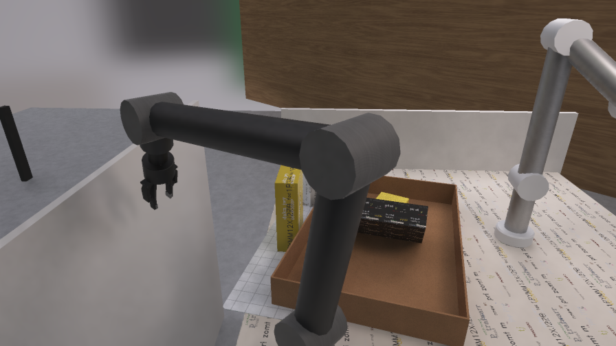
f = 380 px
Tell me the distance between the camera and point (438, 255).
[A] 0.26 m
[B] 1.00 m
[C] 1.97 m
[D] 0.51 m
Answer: [B]
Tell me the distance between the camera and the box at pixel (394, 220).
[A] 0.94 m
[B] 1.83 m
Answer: [A]
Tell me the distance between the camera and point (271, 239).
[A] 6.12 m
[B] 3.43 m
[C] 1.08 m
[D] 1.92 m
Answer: [C]
